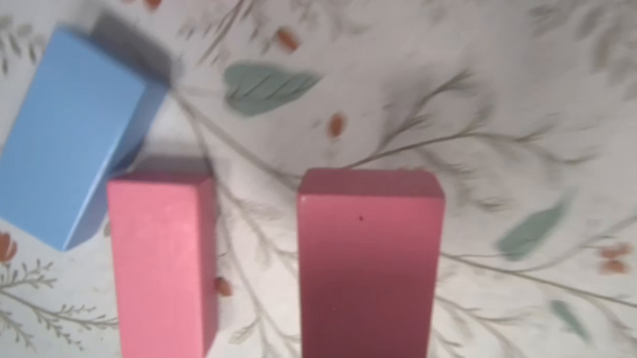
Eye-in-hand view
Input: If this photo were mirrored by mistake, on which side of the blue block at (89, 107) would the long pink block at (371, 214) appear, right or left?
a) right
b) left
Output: b
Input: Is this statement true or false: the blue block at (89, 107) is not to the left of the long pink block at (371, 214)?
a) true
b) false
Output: b
